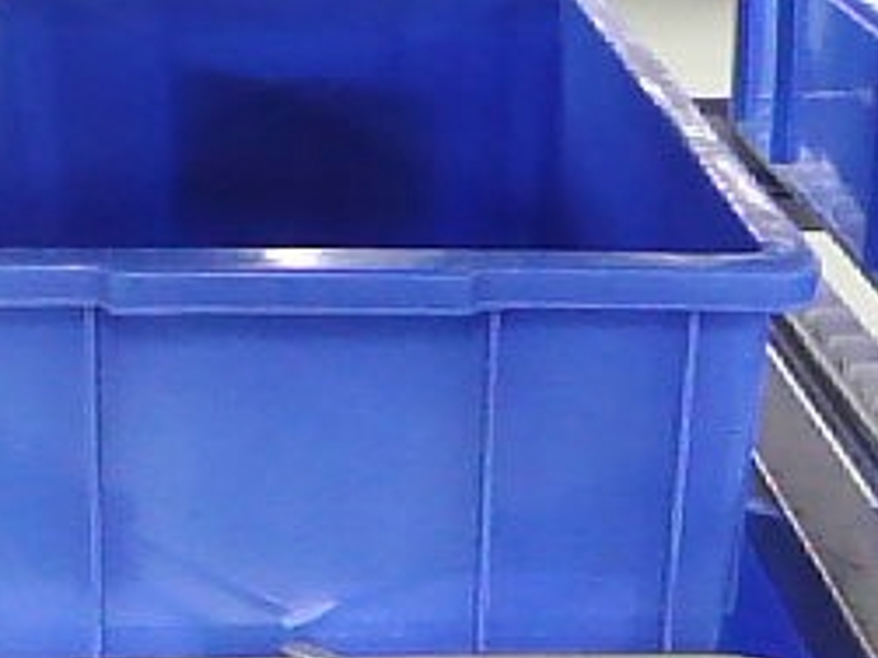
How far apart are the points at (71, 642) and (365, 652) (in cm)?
10.6
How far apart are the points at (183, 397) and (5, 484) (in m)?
0.07
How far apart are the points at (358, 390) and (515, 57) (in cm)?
45.9
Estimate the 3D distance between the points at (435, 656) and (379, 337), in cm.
12.1
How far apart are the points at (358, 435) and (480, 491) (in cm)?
4.8
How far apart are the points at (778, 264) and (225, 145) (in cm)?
50.9
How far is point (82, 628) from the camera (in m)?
0.62
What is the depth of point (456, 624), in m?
0.62
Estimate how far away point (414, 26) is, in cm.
101.1
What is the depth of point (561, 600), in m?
0.62
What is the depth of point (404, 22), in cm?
100.8
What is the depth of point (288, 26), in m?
1.01
